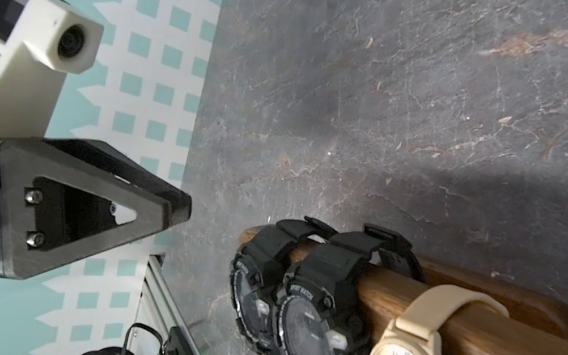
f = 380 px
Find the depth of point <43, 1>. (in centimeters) 23.1 centimeters
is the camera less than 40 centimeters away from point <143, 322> nope
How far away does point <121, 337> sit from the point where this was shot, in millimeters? 776 millimeters
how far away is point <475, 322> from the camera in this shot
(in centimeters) 11.3 centimeters
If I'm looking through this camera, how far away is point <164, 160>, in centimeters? 74.4 centimeters
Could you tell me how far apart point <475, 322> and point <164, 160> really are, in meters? 0.691 meters
